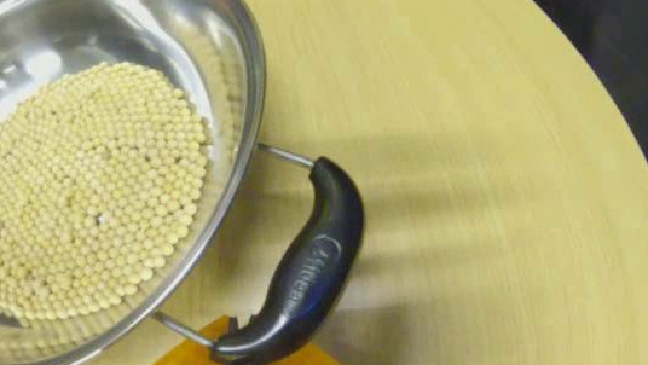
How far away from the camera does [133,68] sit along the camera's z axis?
0.210 metres

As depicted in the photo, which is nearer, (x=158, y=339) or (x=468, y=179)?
(x=158, y=339)

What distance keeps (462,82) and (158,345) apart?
9.39 inches

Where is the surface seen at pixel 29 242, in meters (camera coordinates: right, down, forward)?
(-0.151, 0.038, 0.160)

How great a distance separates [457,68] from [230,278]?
200mm

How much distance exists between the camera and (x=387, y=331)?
0.164 meters

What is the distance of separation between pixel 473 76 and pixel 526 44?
0.238 feet

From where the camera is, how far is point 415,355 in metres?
0.158

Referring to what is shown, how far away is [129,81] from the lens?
20.7 centimetres

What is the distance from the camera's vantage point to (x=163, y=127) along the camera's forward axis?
0.636 ft

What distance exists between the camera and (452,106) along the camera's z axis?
223mm

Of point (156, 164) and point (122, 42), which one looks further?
point (122, 42)

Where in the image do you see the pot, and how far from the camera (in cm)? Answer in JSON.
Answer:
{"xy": [53, 173], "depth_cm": 18.0}

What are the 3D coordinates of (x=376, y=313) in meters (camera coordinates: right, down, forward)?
(0.026, 0.066, 0.168)

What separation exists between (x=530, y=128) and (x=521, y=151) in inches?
0.85

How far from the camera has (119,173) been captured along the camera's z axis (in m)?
0.181

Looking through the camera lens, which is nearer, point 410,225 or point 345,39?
point 410,225

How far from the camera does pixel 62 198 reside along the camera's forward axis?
0.173 m
